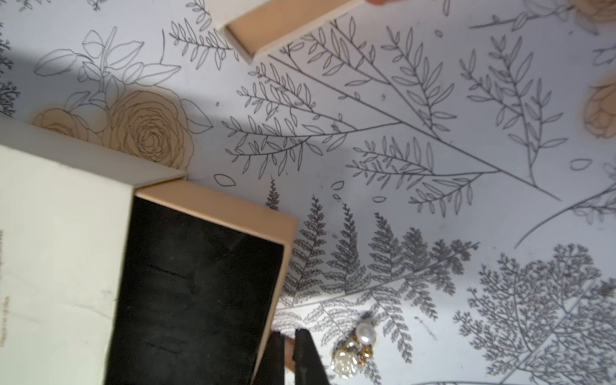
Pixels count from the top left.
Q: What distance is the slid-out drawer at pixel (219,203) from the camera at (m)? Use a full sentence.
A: The slid-out drawer at pixel (219,203) sits 0.101 m from the camera.
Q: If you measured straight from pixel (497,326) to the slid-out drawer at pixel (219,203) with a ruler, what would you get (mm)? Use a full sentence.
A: From pixel (497,326) to the slid-out drawer at pixel (219,203) it is 119 mm.
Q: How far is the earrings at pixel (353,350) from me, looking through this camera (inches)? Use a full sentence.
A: The earrings at pixel (353,350) has a depth from the camera of 4.9 in.
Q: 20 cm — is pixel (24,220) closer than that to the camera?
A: Yes.
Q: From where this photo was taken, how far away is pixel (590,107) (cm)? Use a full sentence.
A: The distance from the camera to pixel (590,107) is 10.7 cm.
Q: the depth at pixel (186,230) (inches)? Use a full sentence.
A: The z-distance from the camera to pixel (186,230) is 3.8 in.
